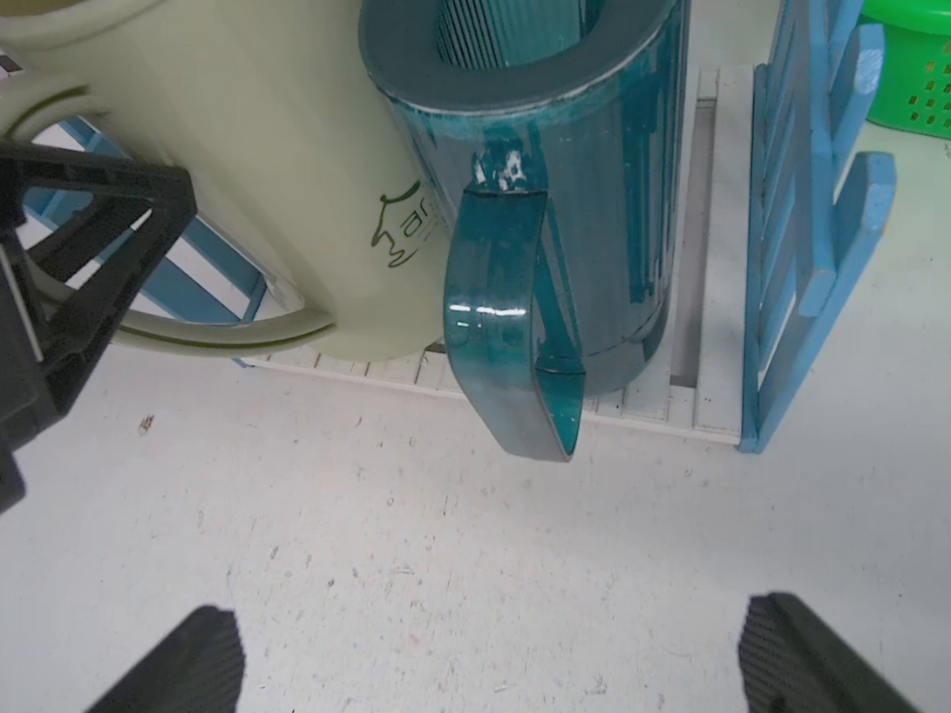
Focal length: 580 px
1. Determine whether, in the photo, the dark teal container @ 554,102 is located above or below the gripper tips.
Above.
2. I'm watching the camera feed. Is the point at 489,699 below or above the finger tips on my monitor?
Below.
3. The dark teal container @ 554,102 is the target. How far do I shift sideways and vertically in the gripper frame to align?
Right 22 millimeters; up 62 millimeters.
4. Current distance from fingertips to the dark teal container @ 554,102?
100 millimeters.
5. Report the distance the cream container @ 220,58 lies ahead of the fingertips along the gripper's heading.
109 millimeters.
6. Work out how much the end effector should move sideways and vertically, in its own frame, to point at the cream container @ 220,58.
Left 65 millimeters; up 67 millimeters.
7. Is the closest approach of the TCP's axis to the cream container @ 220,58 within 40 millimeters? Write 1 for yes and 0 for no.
0
